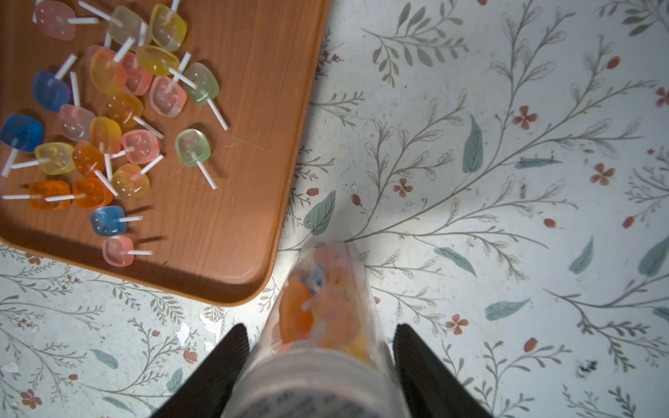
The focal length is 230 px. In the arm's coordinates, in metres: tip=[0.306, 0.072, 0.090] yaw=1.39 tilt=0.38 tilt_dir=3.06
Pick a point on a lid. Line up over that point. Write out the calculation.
Lid: at (317, 392)
Where the gripper would land: (329, 269)
Error right in the image ≈ 0.000 m
Error up in the image ≈ 0.013 m (measured parallel to the ground, though from here the point appears below the landing spot)
Image right, in the arm's axes = (cos(yaw), sin(yaw)) = (cos(1.39), sin(1.39)) = (0.180, 0.984)
Image up, in the arm's axes = (-sin(yaw), cos(yaw)) = (-0.984, 0.180)
Move = error right × image right + error up × image up = 0.000 × (0.180, 0.984) + 0.013 × (-0.984, 0.180) = (-0.013, 0.002) m
New position = tip + move = (0.306, 0.072) + (-0.013, 0.002) = (0.293, 0.074) m
Length of the move = √((-0.013)² + 0.002²) = 0.013 m
Already lined up (within 0.02 m)? 0.013 < 0.02, so yes
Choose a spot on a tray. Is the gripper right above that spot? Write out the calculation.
Tray: at (210, 232)
Where the gripper would land: (329, 269)
Error right in the image ≈ -0.088 m
Error up in the image ≈ 0.025 m
Image right, in the arm's axes = (cos(yaw), sin(yaw)) = (cos(1.39), sin(1.39)) = (0.180, 0.984)
Image up, in the arm's axes = (-sin(yaw), cos(yaw)) = (-0.984, 0.180)
Move = error right × image right + error up × image up = -0.088 × (0.180, 0.984) + 0.025 × (-0.984, 0.180) = (-0.040, -0.082) m
New position = tip + move = (0.306, 0.072) + (-0.040, -0.082) = (0.266, -0.010) m
Length of the move = √((-0.040)² + (-0.082)²) = 0.091 m
Lined up (within 0.02 m)? 0.091 ≥ 0.02, so no
